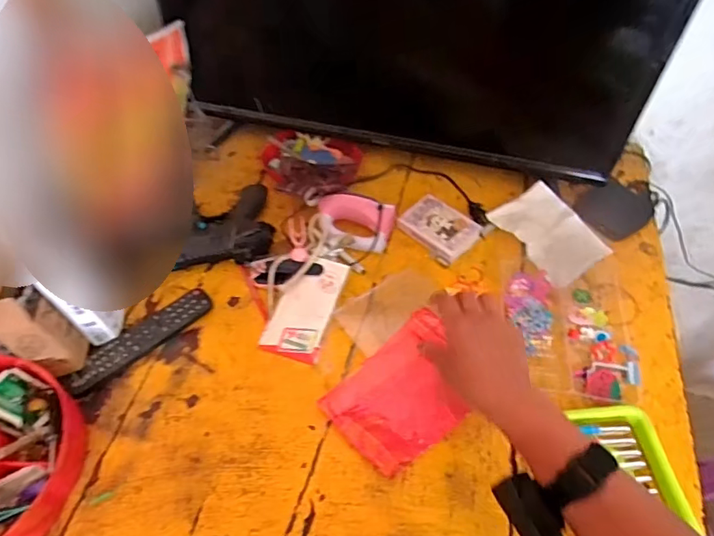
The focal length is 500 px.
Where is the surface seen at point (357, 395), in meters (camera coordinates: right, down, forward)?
(0.000, 0.154, 0.602)

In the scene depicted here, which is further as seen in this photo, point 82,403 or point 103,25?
point 103,25

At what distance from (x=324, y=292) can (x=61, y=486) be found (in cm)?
37.0

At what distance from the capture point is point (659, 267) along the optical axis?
73.4 cm

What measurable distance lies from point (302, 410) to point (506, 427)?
0.852 ft

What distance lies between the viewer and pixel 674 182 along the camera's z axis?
3.126 ft

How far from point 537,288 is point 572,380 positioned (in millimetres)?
148

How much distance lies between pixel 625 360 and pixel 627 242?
21.8cm

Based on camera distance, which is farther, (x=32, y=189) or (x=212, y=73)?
(x=212, y=73)

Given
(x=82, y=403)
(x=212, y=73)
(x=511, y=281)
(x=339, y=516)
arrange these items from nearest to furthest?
(x=339, y=516) → (x=82, y=403) → (x=511, y=281) → (x=212, y=73)

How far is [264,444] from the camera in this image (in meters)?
0.58

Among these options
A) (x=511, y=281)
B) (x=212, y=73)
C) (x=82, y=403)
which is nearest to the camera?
(x=82, y=403)

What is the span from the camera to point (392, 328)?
0.67m

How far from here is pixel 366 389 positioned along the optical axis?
602 millimetres

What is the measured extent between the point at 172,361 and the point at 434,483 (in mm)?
360

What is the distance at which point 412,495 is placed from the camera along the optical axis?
541 millimetres

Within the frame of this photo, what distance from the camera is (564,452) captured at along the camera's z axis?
412 mm

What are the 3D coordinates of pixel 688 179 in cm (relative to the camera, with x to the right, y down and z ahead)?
(62.4, -16.6, 93.7)

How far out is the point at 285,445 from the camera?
1.903 feet

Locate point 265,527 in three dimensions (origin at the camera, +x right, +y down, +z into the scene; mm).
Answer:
(-97, 275, 528)

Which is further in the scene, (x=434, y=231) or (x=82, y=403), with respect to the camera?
(x=434, y=231)

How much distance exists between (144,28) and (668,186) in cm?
97.5

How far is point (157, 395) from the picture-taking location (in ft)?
2.04
